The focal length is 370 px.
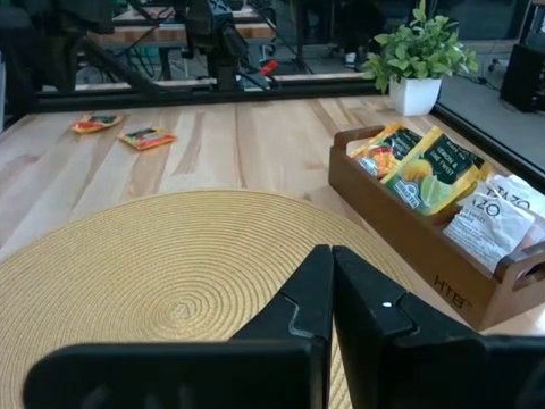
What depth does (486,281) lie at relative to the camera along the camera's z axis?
0.245m

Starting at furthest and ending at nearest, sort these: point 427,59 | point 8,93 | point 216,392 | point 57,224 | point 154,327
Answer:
point 8,93, point 427,59, point 57,224, point 154,327, point 216,392

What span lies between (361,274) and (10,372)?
0.892 ft

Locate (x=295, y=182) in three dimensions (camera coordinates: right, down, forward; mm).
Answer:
(30, -27, 456)

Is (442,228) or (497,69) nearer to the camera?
(442,228)

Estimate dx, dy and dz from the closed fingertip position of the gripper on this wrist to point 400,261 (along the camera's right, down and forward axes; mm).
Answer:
(97, 34, 217)

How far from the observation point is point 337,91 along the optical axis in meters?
0.758

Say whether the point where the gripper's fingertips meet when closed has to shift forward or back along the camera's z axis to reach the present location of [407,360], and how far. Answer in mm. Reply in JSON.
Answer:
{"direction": "back", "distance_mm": 59}

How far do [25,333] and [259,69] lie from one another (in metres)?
0.643

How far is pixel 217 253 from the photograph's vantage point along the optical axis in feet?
1.132

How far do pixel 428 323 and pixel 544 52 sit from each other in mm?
3805

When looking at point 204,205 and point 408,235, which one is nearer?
point 408,235

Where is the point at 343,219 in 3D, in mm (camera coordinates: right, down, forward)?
(76, 16, 384)

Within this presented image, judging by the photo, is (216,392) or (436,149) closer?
(216,392)

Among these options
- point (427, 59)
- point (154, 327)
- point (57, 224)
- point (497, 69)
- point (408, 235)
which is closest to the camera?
point (154, 327)

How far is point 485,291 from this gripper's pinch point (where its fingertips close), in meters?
0.198

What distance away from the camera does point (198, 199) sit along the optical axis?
42.9 cm

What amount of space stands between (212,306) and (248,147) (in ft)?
1.008

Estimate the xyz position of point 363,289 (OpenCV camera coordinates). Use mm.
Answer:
(19, 17, 75)

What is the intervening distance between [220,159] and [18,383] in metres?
0.335

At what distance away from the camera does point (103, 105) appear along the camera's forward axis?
723 millimetres

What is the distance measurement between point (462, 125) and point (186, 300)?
0.514 meters

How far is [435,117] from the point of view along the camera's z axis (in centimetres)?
63.7

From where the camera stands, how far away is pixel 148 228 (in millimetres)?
383

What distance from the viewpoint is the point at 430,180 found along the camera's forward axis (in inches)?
12.53

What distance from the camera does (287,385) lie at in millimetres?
36

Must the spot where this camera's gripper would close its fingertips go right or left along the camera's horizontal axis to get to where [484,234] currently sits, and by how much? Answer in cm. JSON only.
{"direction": "right", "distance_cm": 14.0}
